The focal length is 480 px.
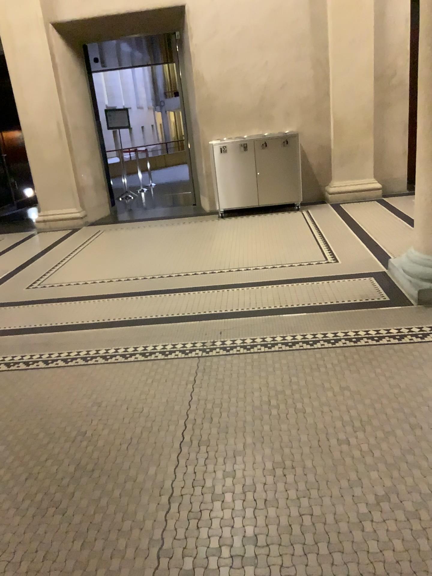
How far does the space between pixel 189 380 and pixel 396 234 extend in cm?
301

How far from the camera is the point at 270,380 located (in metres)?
2.53

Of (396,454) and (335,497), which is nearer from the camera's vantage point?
(335,497)

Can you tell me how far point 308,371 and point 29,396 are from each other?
5.01 feet

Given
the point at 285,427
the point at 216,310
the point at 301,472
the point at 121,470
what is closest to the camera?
the point at 301,472

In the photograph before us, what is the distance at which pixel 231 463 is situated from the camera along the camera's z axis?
76.7 inches

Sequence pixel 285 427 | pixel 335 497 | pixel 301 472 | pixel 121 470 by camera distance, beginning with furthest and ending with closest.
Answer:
pixel 285 427
pixel 121 470
pixel 301 472
pixel 335 497

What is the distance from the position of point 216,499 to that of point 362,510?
519 mm

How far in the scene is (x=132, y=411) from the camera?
238 cm

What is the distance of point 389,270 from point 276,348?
4.67 ft

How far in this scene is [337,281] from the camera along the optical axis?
3803mm

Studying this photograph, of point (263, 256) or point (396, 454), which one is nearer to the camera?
point (396, 454)

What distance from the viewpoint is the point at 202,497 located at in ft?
5.89

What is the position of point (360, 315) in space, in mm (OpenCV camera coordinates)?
(958, 220, 3176)

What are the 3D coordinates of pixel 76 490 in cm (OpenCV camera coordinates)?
(-55, 83, 190)

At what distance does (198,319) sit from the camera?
11.2ft

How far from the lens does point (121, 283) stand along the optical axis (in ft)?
14.0

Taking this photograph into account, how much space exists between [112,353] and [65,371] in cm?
31

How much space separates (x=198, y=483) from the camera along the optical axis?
1.86m

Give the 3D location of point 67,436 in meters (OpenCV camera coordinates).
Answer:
(-0.69, 0.72, 2.23)

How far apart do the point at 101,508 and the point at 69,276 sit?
3119 mm

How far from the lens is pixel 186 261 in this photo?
477cm
